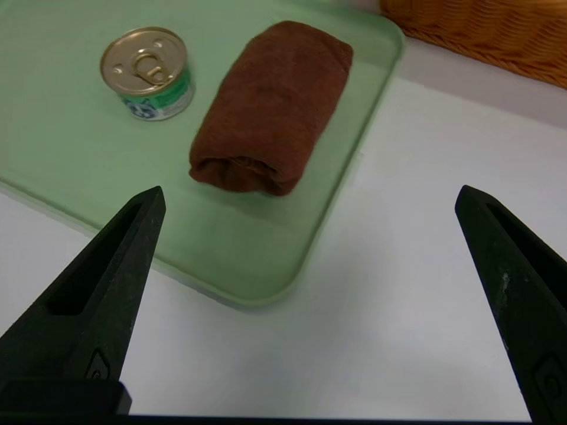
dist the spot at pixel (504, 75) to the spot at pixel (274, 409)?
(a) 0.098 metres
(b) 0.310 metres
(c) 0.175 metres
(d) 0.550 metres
(b) 0.310 metres
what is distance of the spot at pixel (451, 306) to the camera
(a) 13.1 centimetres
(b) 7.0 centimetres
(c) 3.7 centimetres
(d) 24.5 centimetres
(d) 24.5 centimetres
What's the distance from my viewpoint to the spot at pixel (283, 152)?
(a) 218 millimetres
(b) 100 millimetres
(a) 218 millimetres
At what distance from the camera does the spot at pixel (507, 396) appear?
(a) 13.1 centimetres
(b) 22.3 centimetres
(b) 22.3 centimetres
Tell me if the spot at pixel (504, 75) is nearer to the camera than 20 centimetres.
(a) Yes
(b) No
(b) No
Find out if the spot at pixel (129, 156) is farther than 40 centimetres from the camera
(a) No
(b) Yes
(a) No
